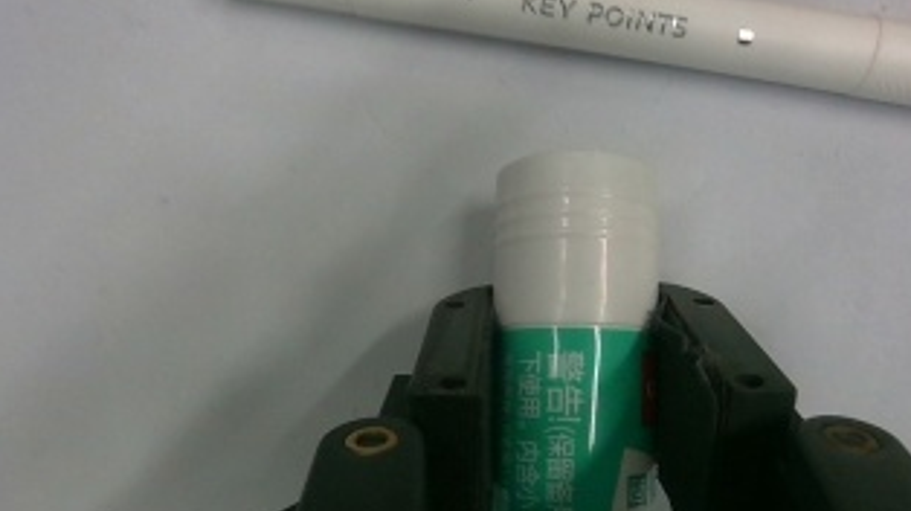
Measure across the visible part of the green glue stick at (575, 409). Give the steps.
True span: about 1.8 cm
Edges: (501, 409), (640, 410)
Span in the image = sqrt((640 - 501)^2 + (410 - 409)^2) = 139 px
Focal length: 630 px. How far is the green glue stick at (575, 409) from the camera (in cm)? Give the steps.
Distance from the camera = focal length * true span / span in the image = 630 * 1.8 / 139 = 8.2 cm
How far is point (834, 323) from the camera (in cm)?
10.9
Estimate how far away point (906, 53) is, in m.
0.102
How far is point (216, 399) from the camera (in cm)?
11.6
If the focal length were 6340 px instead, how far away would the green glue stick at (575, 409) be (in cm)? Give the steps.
Distance from the camera = focal length * true span / span in the image = 6340 * 1.8 / 139 = 82.1 cm
